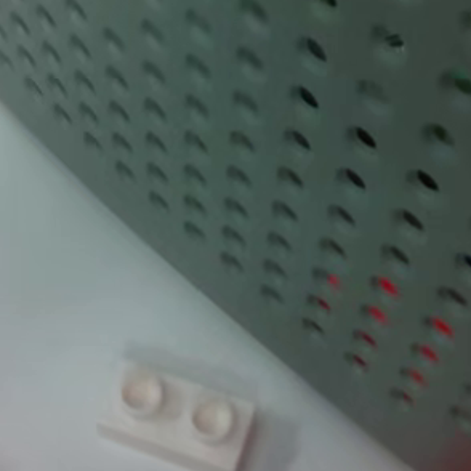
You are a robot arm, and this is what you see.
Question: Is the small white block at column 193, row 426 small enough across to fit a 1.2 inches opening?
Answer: yes

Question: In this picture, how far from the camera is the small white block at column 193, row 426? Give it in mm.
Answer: 205 millimetres

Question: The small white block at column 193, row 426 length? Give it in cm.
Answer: 3.0 centimetres

